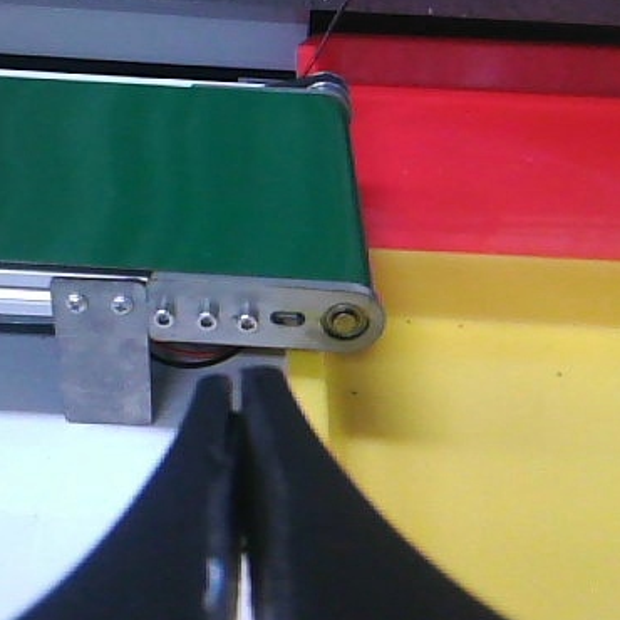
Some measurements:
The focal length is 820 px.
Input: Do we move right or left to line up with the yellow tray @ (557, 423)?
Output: right
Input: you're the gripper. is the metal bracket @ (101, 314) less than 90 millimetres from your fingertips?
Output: no
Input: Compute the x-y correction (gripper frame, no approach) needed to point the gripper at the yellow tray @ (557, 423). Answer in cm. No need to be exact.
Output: right: 12; down: 12
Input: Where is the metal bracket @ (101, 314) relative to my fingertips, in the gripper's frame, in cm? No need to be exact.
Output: left: 5; down: 6; forward: 16
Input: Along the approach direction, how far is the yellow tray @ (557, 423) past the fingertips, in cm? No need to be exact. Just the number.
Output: 17
